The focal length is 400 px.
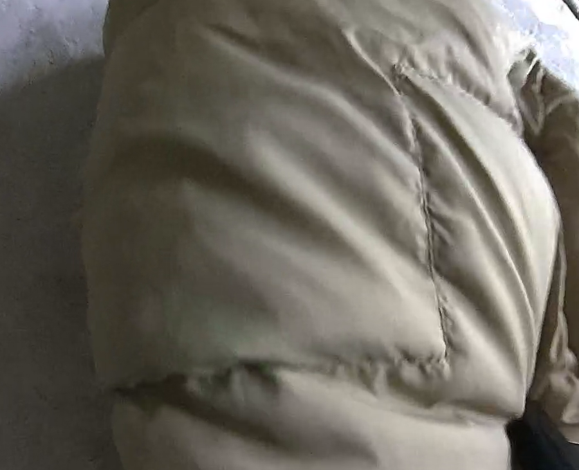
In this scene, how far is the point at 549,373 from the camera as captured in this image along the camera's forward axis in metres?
0.101

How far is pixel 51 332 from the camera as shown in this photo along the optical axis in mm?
129

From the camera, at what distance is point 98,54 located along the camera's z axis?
0.585 ft

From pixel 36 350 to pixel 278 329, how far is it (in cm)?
11.9

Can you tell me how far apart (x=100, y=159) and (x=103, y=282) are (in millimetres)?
29

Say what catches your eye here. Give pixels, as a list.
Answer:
- puffy beige jacket [309, 218]

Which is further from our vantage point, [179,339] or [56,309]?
[56,309]

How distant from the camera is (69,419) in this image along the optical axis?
0.118 metres

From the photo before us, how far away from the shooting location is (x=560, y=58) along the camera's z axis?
29.5 cm

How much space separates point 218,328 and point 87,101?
6.35 inches

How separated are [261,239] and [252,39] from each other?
0.046 meters

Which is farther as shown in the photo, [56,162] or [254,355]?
[56,162]

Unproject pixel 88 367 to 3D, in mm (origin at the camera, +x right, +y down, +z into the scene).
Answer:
(-77, 44, 127)

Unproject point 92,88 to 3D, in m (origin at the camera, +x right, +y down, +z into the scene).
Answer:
(-0.100, -0.075, 0.172)

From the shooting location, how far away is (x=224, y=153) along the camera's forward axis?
69 mm

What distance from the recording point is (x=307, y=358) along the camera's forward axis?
0.062 meters

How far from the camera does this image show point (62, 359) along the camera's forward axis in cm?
12.6

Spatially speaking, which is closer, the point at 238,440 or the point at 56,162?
the point at 238,440
